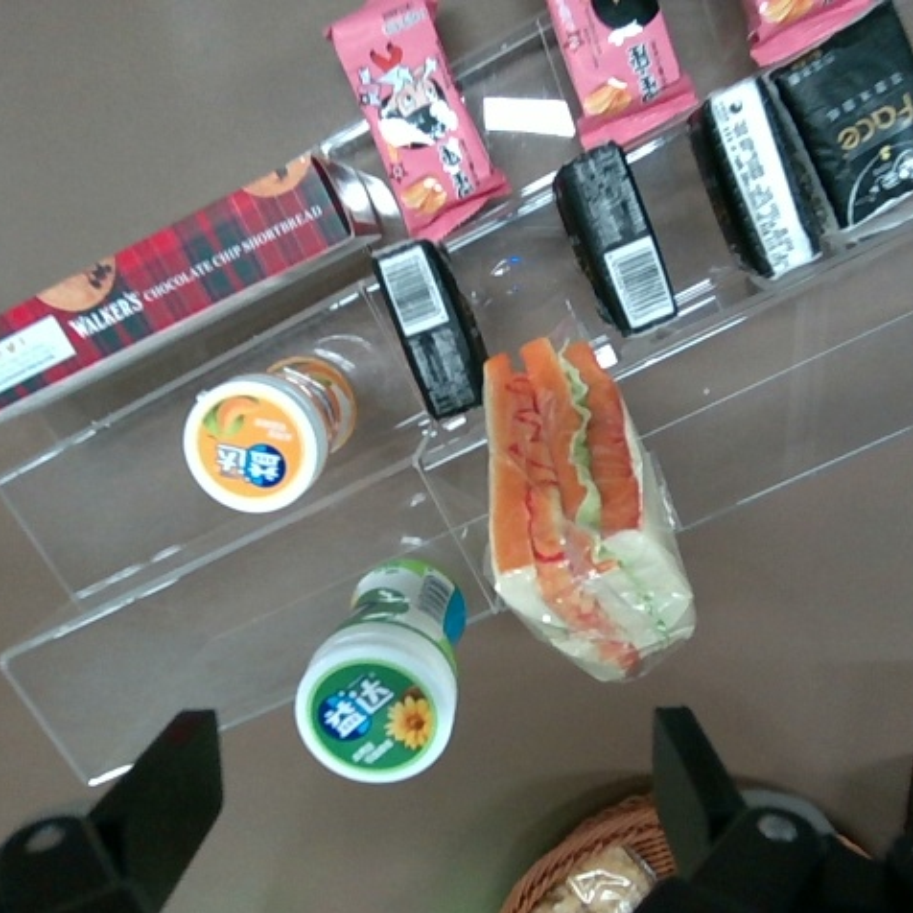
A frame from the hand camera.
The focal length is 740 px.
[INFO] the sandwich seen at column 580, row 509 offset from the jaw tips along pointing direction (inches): 2.6
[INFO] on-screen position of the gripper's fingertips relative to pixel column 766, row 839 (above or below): above
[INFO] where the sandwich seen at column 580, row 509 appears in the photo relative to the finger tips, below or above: above
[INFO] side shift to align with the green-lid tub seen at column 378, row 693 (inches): 1.1 to the left
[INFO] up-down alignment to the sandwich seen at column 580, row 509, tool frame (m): 0.031 up
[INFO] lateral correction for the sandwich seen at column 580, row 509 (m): 0.036 to the right
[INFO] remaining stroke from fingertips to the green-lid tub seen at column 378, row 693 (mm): 92
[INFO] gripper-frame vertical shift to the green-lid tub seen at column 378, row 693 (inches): 1.5 down
